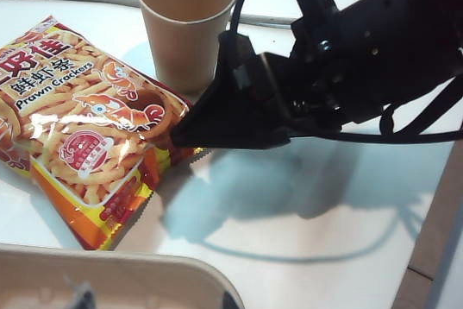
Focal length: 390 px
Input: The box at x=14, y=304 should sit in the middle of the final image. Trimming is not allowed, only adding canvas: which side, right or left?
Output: Left.
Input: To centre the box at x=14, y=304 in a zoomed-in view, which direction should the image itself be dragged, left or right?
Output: Right.
